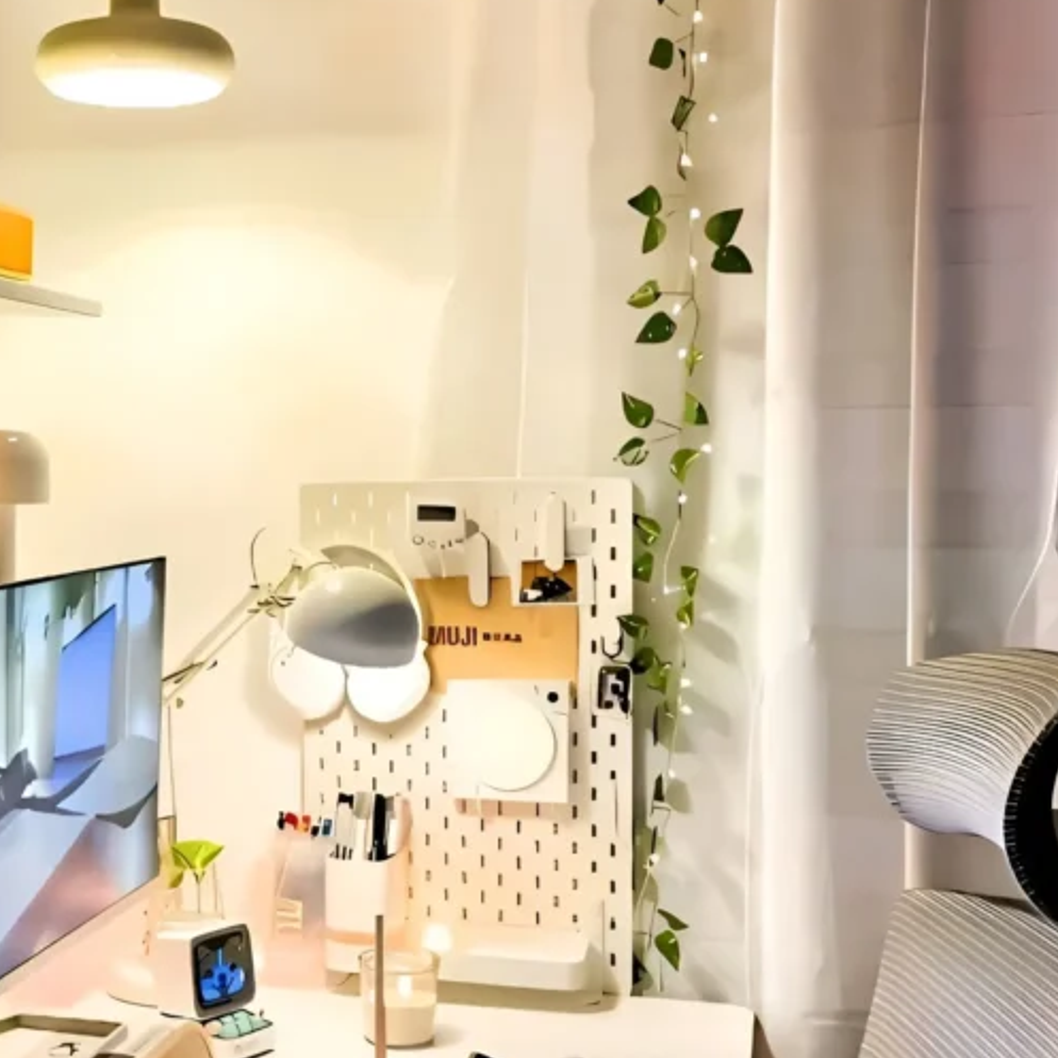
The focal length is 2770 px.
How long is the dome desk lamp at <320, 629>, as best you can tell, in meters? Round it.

About 0.36 meters, I think.

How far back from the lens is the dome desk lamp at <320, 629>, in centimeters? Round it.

Depth: 197 centimeters.

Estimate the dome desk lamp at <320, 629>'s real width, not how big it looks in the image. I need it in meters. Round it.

I'd put it at 0.13 meters.

